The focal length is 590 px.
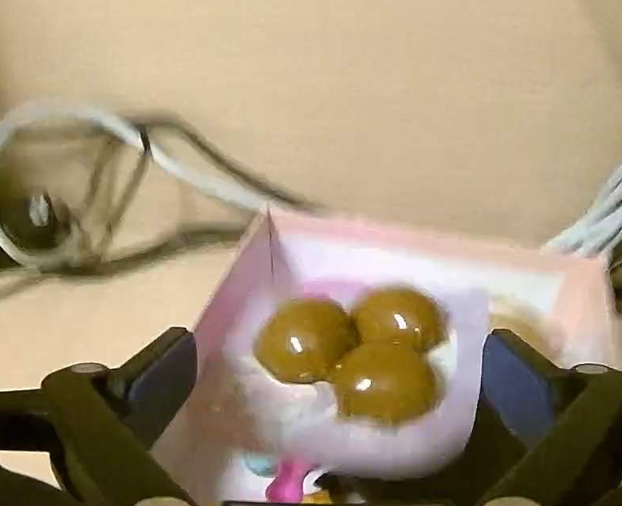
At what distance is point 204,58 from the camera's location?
0.34m

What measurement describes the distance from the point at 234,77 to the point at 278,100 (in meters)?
0.03

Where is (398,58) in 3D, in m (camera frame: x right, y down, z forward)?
(0.048, -0.108, 0.320)

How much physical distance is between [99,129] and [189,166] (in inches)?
2.87

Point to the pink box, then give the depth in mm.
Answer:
(569,298), 325 mm

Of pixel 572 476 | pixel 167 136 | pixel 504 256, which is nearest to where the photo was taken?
pixel 572 476

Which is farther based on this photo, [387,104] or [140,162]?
[140,162]

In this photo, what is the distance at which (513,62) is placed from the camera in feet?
1.00

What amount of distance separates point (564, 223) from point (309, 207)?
16.4 centimetres

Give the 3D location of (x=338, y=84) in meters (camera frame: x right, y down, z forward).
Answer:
(0.016, -0.097, 0.337)

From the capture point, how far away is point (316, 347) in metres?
0.28

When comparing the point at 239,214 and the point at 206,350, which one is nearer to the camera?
the point at 206,350

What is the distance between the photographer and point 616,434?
7.5 centimetres

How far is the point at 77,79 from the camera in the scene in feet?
1.21

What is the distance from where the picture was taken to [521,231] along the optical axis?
36.7 cm

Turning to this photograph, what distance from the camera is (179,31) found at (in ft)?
1.10

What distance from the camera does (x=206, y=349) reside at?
10.97 inches

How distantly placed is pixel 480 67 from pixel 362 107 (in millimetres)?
73

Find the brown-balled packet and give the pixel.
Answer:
(354,362)
